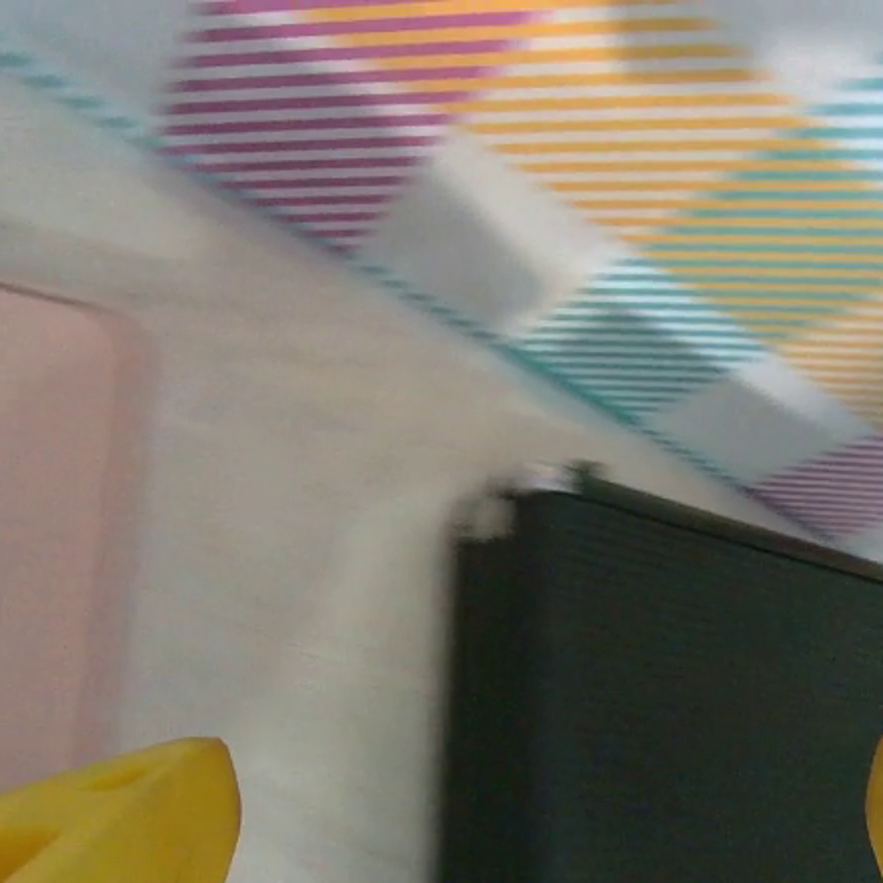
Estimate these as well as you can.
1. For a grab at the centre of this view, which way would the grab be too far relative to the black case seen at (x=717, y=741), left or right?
left
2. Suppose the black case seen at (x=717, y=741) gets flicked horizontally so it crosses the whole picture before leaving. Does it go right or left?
left
